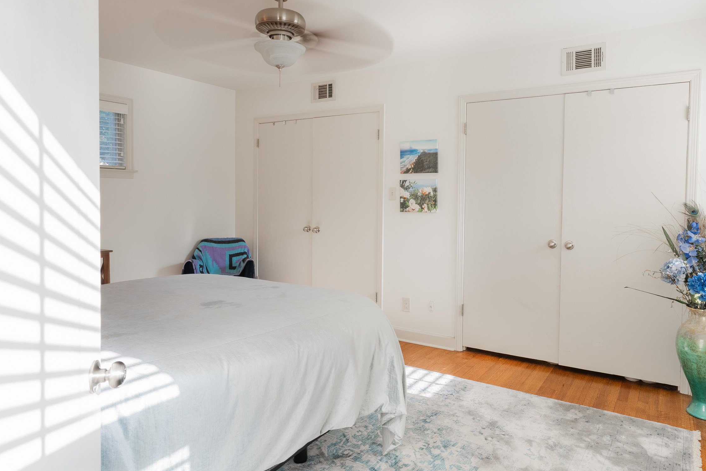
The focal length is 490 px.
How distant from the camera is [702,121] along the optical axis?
287 centimetres

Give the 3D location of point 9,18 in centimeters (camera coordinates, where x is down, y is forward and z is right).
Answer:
(-29, 67, -46)

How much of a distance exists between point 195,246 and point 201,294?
2.61 meters

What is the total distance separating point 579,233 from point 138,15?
326 centimetres

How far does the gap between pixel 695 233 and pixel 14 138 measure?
10.2ft

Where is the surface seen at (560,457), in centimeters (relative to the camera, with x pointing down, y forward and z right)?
(103, 227, 97)

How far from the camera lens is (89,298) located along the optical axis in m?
0.89

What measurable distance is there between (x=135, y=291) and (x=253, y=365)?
46.6 inches

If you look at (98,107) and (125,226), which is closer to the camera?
(98,107)

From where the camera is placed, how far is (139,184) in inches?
173

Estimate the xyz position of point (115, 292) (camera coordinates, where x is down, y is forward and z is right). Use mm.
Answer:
(278, 2500, -1173)

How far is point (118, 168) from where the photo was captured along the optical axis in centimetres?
419

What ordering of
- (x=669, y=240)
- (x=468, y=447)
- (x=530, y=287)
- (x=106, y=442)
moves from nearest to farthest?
(x=106, y=442) < (x=468, y=447) < (x=669, y=240) < (x=530, y=287)

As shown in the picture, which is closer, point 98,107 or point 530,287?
point 98,107

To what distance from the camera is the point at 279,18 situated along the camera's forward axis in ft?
9.19

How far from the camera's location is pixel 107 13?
3.07m

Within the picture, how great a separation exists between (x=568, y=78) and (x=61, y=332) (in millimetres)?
3467

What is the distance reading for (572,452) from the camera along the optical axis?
2.31 meters

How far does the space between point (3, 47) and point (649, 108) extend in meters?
3.43

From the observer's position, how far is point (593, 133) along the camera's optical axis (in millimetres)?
3249

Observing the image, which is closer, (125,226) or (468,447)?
(468,447)

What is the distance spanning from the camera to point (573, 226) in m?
3.36

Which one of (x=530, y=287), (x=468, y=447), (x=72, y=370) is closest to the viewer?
(x=72, y=370)
